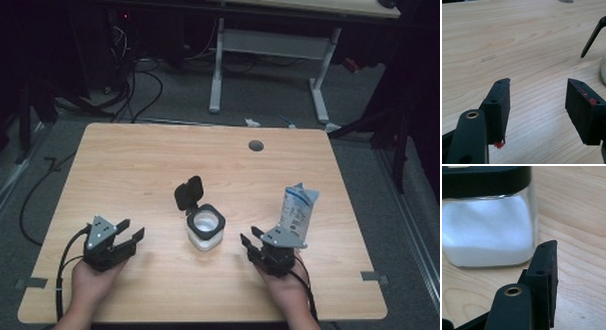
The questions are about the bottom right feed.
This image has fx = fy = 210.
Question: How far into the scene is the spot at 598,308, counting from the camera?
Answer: Close to 13.7cm.

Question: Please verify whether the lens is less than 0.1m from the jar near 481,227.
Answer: Nope.

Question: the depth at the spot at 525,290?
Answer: Around 7.2cm.

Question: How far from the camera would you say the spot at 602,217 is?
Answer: That's 20.2cm.

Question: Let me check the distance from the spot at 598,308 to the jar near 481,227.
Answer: 9.9cm or so.

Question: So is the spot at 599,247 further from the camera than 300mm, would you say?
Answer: Nope.

